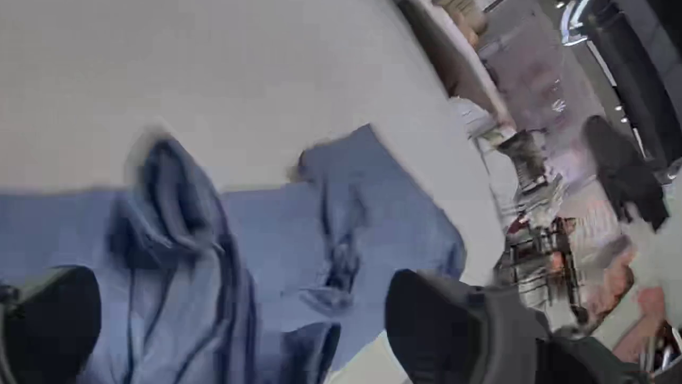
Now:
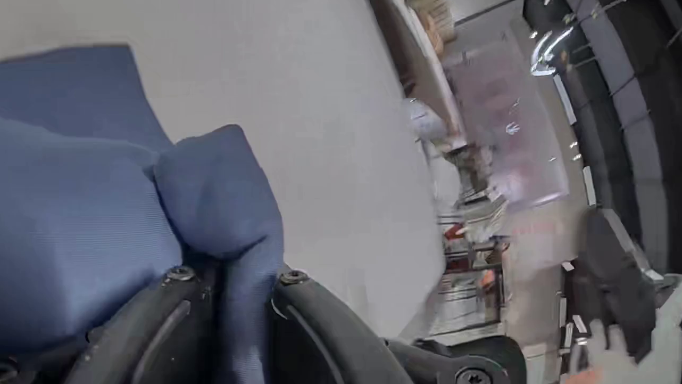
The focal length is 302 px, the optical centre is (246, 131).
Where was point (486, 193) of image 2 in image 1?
[544, 178]
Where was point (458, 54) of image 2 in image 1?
[493, 42]
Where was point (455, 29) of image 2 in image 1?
[485, 17]
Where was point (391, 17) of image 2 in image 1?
[422, 21]
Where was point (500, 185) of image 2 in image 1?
[556, 167]
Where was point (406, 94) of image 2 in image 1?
[450, 94]
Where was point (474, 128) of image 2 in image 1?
[522, 114]
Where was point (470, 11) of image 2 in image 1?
out of view
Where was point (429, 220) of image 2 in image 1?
[488, 201]
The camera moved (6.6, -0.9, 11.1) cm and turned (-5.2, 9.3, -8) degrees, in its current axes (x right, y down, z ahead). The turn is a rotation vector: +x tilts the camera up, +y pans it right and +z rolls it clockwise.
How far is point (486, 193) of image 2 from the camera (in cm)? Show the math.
Match in image 1: (544, 178)
Lens distortion: too large to triangulate
Depth ≈ 540.5 cm
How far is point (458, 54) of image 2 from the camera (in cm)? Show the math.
Match in image 1: (493, 42)
Lens distortion: too large to triangulate
Depth ≈ 552.5 cm
